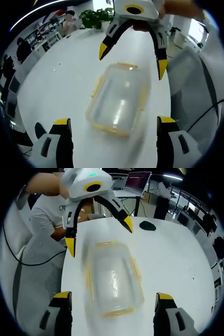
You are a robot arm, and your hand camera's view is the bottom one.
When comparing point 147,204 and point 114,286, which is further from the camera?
point 147,204

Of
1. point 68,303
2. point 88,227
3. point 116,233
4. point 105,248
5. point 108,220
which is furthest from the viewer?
point 108,220

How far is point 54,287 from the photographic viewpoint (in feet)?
0.660

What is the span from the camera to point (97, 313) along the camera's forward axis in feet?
0.542

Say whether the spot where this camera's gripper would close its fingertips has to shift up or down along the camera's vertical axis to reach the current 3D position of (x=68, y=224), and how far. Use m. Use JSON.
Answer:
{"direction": "up", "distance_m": 0.124}

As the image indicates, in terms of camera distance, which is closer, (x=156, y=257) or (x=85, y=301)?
(x=85, y=301)

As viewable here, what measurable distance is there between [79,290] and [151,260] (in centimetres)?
28.2

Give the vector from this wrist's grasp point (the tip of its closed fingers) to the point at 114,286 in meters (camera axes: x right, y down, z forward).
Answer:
(-0.005, 0.034, 0.083)

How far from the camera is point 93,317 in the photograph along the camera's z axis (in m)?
0.157

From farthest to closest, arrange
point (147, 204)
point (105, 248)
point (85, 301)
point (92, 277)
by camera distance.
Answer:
point (147, 204) > point (105, 248) > point (92, 277) > point (85, 301)

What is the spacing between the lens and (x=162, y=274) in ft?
0.737

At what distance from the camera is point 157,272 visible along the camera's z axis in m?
0.231

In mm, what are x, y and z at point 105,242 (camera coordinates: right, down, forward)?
(-27, -63, 310)

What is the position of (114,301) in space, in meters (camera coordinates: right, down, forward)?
(0.007, 0.127, 0.186)

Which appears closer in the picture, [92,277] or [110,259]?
[92,277]

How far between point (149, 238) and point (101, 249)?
24.2 cm

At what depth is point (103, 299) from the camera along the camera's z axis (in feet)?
0.621

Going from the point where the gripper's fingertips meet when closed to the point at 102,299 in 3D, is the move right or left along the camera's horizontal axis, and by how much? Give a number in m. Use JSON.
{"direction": "left", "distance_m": 0.039}

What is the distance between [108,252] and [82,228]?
23.8 centimetres

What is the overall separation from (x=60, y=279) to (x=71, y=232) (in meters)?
0.212

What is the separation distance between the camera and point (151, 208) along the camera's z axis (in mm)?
2456

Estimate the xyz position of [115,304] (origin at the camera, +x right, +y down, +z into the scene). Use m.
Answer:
(0.010, 0.135, 0.181)

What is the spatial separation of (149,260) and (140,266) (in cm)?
5.3

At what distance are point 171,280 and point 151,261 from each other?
11.9 centimetres

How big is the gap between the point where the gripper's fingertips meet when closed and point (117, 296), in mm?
89

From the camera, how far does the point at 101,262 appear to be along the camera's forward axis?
0.845 ft

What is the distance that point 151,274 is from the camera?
0.229 meters
